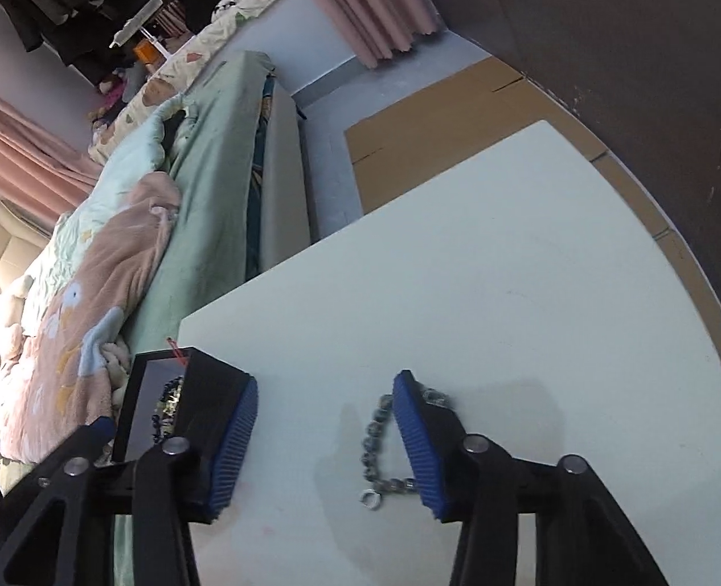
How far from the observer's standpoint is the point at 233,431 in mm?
91

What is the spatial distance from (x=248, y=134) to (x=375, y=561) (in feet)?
3.064

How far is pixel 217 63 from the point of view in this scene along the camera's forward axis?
1303 millimetres

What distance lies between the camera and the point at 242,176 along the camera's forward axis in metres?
0.712

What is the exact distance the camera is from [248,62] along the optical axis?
1121 millimetres

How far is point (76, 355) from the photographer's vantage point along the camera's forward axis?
15.17 inches

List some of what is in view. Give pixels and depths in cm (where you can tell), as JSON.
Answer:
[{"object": "box", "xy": [187, 405], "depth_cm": 23.4}, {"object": "bracelet", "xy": [372, 445]}]

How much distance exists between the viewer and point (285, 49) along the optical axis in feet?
4.370

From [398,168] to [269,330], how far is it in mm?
852

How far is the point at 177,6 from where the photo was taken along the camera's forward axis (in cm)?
143.9

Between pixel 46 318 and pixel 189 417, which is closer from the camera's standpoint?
pixel 189 417

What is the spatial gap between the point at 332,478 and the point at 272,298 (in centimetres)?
17.6

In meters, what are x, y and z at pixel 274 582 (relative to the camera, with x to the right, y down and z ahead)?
(-0.054, 0.208, 0.181)

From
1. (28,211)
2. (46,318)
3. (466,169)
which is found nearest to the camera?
(466,169)

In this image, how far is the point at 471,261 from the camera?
23.3 centimetres

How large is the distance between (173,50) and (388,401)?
1948 mm

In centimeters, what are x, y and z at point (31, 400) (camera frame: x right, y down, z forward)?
(-68.7, 23.7, 46.8)

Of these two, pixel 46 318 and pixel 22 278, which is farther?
pixel 22 278
